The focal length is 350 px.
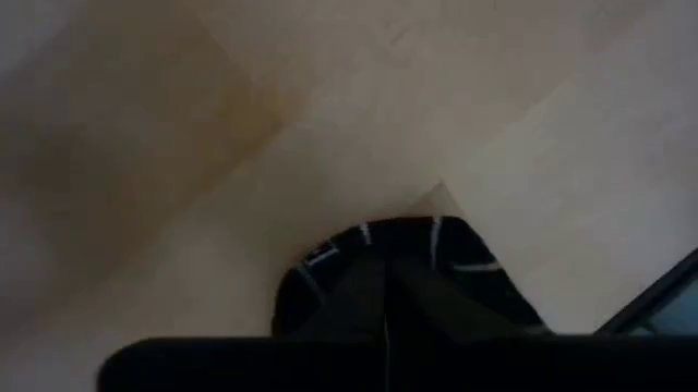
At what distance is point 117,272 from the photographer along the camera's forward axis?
94 millimetres

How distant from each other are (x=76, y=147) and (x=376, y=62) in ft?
0.246

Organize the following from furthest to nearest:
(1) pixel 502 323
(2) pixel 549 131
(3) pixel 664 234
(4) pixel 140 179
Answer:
(3) pixel 664 234, (2) pixel 549 131, (4) pixel 140 179, (1) pixel 502 323

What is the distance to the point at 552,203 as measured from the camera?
0.427ft

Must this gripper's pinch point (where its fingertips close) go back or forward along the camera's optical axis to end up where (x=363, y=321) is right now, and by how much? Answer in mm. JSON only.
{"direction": "back", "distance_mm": 48}

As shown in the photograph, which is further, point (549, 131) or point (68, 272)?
point (549, 131)

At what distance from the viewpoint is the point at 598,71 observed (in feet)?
0.372

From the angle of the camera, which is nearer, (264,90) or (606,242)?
(264,90)

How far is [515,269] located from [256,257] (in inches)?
3.88

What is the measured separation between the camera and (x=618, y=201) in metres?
0.140

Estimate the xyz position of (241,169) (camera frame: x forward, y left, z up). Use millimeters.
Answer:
(93, 29, 8)

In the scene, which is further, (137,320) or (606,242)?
(606,242)

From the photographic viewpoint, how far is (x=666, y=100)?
0.127 metres

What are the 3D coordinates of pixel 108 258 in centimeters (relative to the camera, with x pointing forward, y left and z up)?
(9.2, 6.4, -1.6)

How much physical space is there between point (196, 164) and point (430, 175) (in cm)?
6.7

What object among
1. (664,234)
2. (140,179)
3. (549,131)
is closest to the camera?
(140,179)

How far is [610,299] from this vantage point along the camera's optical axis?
165 mm

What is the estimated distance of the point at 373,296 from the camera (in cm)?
7.2

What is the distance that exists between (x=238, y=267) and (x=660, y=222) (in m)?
0.176

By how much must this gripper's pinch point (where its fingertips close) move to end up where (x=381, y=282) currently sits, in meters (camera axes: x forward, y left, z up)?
(-0.031, 0.004, 0.000)

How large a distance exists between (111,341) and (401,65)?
0.114 metres

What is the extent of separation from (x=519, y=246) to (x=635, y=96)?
0.215ft

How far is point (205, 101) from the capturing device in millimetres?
85

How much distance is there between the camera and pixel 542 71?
108 millimetres

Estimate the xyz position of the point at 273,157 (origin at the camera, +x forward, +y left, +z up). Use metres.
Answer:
(0.094, 0.021, 0.011)

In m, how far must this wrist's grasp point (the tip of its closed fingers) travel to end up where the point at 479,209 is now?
0.039

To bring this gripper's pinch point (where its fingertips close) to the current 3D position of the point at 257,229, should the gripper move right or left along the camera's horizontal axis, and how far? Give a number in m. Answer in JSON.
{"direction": "left", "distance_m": 0.037}
